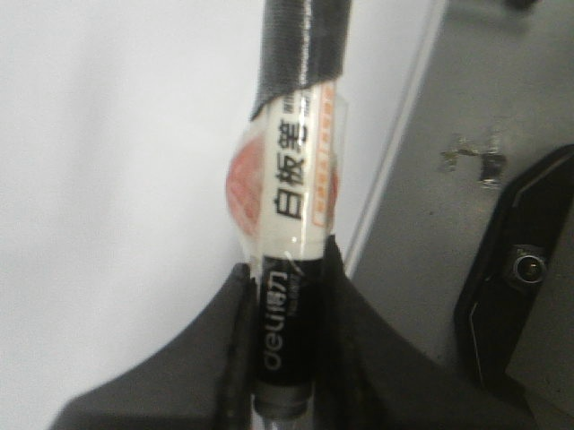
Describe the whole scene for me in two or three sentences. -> A pen-like item with a white and black label printed with Chinese characters runs vertically through the middle of a blurry close-up, with dark gripper parts around its lower end. A plain pale surface fills the left side behind it. On the right is a grey surface with a worn-looking mark and a black part with a round metal fastener.
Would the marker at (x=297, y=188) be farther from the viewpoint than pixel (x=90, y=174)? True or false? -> false
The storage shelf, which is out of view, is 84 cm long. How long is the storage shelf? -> 84 cm long
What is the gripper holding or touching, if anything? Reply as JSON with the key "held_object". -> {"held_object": "whiteboard marker"}
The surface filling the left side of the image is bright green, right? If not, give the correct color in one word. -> White
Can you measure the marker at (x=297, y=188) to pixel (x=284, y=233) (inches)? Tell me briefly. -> Straight line: 0.4 inches.
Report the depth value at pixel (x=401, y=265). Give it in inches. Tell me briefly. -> Around 42.5 inches.
